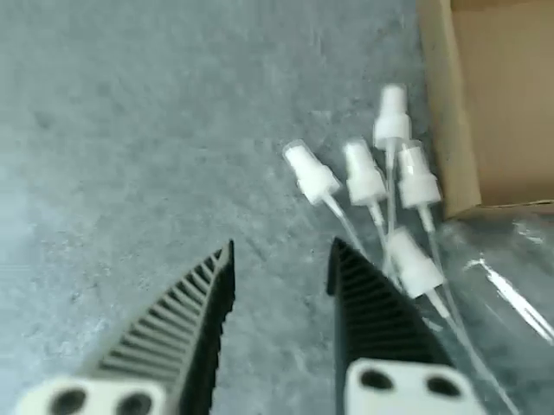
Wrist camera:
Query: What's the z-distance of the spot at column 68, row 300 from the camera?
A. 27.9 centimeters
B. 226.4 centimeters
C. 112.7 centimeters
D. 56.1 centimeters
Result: A
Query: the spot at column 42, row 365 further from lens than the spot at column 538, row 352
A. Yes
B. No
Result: A
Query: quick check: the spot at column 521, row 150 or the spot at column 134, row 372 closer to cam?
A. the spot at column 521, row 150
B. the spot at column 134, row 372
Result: B
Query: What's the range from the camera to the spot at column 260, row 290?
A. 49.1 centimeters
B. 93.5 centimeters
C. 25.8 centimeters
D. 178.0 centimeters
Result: C
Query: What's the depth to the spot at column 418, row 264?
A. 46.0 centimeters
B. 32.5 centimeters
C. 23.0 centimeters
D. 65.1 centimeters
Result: C
